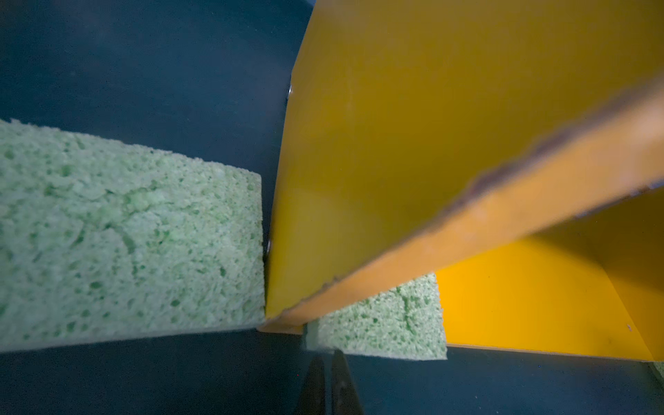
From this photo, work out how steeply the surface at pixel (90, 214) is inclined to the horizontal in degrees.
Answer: 2
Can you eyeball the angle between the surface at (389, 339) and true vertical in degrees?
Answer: 86
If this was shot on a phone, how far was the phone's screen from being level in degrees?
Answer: 41
